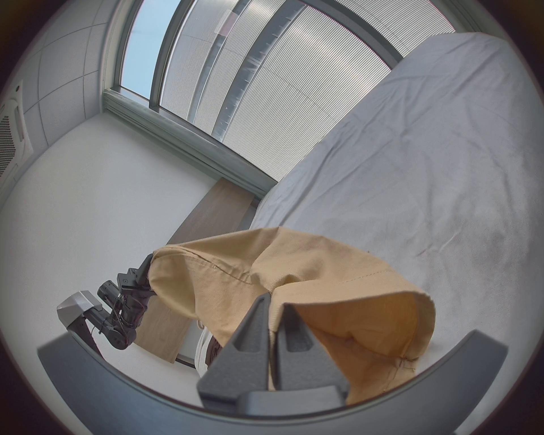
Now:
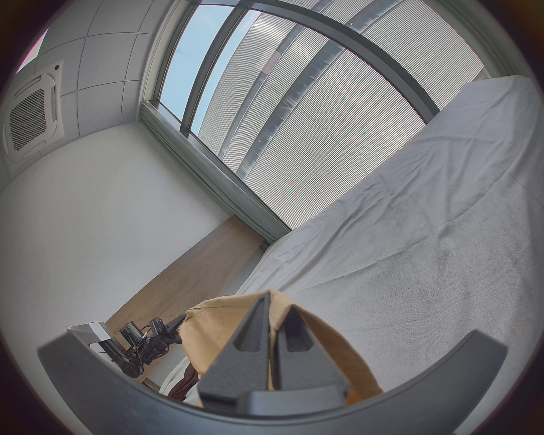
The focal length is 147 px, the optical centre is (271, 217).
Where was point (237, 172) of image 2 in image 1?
[213, 136]
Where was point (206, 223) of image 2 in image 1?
[196, 190]
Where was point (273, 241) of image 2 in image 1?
[263, 195]
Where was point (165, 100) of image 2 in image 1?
[127, 83]
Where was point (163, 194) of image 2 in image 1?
[147, 173]
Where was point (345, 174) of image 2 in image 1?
[322, 121]
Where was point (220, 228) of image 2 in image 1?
[211, 193]
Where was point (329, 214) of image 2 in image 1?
[312, 155]
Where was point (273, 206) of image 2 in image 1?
[257, 162]
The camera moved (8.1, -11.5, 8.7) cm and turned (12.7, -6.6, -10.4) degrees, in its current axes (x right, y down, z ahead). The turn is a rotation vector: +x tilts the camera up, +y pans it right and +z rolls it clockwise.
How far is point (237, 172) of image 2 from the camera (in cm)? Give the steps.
Same point in image 1: (213, 136)
Lens distortion: too large to triangulate
Depth by eye ≈ 137.3 cm
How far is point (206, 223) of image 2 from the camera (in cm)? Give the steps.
Same point in image 1: (196, 190)
Lens distortion: too large to triangulate
Depth by eye ≈ 129.7 cm
